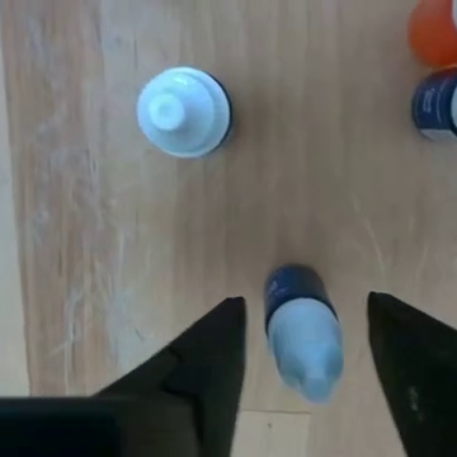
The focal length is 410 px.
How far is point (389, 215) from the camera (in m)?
0.114
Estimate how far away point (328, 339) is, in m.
0.087
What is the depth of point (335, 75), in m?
0.104
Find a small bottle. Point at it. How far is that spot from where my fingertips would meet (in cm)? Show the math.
Where the fingertips would meet: pixel (304, 304), depth: about 11.0 cm
Small bottle: pixel (182, 105), depth: about 6.9 cm
Ahead = object depth - fingertip depth = 6.9 - 11.0 = -4.1 cm
Right of the fingertips: about -2.4 cm
Down from the fingertips: about -4.0 cm
Straight-line distance = sqrt(ahead^2 + right^2 + down^2) = sqrt((-4.1)^2 + (-2.4)^2 + (-4.0)^2) = 6.2 cm
